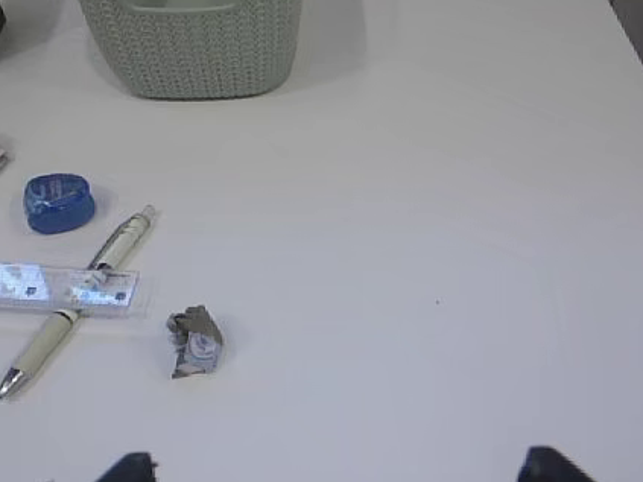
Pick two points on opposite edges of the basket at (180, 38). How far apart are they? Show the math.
Actual size ≈ 13.4 cm
Edge pixels: (96, 39), (295, 39)
Size in pixels = 295 - 96 = 199 px
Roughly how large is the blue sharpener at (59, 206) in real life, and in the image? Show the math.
Actual size ≈ 3.7 cm
Edge pixels: (53, 175), (65, 232)
Size in pixels = sqrt((65 - 53)^2 + (232 - 175)^2) = 58 px
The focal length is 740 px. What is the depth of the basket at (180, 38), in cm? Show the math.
Distance from the camera = focal length * actual size / size in pixels = 740 * 13.4 / 199 = 49.8 cm
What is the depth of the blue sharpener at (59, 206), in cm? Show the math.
Distance from the camera = focal length * actual size / size in pixels = 740 * 3.7 / 58 = 47.2 cm
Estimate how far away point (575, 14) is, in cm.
61.4
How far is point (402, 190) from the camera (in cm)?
48.3
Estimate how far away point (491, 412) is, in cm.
38.0
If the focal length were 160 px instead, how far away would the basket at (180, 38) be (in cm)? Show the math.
Distance from the camera = focal length * actual size / size in pixels = 160 * 13.4 / 199 = 10.8 cm
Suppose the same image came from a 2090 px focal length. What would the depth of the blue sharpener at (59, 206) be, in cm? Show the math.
Distance from the camera = focal length * actual size / size in pixels = 2090 * 3.7 / 58 = 133.3 cm
